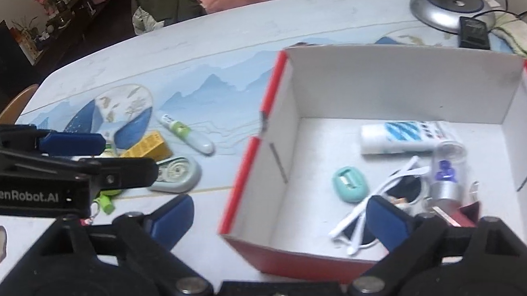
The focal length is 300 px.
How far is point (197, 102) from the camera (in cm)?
46.3
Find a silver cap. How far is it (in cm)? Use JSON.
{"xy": [446, 193], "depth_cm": 24.6}
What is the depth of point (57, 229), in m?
0.07
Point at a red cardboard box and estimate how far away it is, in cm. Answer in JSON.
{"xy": [244, 172], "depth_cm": 22.5}
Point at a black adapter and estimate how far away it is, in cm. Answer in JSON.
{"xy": [473, 31], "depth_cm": 38.8}
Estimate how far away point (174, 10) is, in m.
1.20
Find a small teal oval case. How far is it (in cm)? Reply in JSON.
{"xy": [350, 184], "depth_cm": 29.6}
